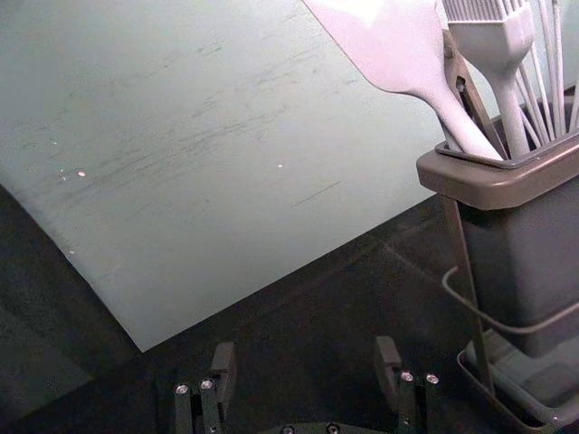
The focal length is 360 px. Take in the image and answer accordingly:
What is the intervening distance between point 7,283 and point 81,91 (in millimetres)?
313

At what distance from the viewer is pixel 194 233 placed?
688 mm

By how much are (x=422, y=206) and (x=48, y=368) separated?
0.623 metres

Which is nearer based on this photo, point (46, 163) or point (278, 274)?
point (46, 163)

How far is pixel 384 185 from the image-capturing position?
2.632 ft

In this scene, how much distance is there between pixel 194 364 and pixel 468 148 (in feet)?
1.107

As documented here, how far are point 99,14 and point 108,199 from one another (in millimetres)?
291

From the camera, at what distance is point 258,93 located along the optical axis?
0.649m

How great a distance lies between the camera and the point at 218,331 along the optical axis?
40.4 cm

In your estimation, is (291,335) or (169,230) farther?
(169,230)

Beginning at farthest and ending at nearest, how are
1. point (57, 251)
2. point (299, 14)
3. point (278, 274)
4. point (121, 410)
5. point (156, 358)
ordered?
point (278, 274) > point (299, 14) > point (57, 251) > point (156, 358) > point (121, 410)

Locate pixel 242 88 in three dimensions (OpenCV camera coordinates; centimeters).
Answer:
(-8.8, -22.1, 63.6)

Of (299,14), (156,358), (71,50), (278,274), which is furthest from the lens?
(278,274)

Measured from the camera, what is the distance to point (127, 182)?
62.0 cm

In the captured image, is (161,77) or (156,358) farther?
(161,77)

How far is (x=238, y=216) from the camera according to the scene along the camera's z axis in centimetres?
70.8

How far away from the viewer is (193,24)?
1.902 ft

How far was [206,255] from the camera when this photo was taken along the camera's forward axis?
2.332 feet

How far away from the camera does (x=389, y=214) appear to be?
2.725ft

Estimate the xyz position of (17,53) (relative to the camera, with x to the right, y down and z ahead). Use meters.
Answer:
(-0.400, -0.231, 0.517)

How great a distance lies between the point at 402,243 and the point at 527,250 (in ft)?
0.803

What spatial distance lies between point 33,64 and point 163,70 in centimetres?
18.4

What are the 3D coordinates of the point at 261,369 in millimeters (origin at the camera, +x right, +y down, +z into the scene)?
(-28, 152, 343)
